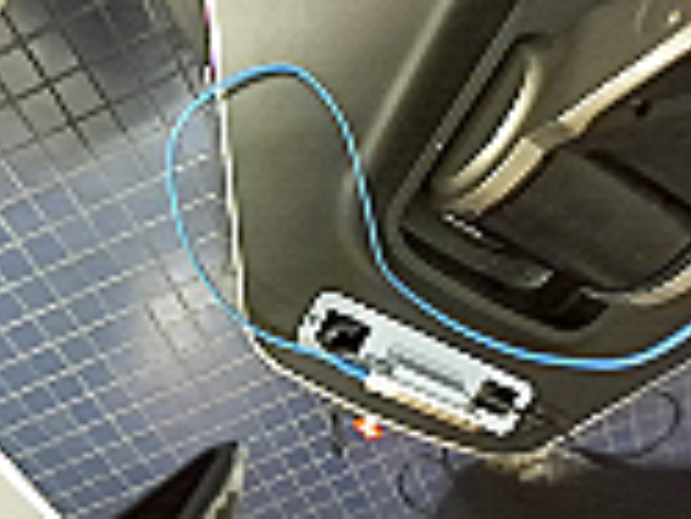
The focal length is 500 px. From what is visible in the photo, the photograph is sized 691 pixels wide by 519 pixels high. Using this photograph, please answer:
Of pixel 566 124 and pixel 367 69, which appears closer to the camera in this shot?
pixel 566 124

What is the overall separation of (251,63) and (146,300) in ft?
1.652

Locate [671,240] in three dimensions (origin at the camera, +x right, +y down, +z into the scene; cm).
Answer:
(20.6, -1.2, 33.0)

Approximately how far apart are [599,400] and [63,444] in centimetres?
80.2

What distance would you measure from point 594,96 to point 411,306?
204 millimetres

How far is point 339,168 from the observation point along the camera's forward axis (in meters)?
0.367

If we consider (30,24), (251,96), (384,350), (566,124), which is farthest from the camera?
(30,24)

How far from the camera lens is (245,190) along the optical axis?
0.356 m

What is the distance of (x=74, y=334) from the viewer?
0.728 meters

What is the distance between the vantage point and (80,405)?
77.3 centimetres

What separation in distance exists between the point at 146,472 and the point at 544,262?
0.786 m

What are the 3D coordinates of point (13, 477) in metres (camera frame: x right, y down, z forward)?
(-0.562, 0.371, 0.788)

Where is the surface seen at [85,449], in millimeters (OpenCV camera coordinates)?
(-444, 326, 806)

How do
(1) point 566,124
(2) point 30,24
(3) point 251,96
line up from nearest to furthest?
(1) point 566,124, (3) point 251,96, (2) point 30,24

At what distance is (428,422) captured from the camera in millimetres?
438

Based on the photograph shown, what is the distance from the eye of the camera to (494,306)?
398 millimetres

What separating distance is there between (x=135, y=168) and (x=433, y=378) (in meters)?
0.488

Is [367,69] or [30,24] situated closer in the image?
[367,69]

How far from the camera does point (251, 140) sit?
346 mm

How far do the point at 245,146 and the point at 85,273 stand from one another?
0.478 meters

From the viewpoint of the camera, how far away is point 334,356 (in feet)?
1.294

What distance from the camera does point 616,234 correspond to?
1.078 ft
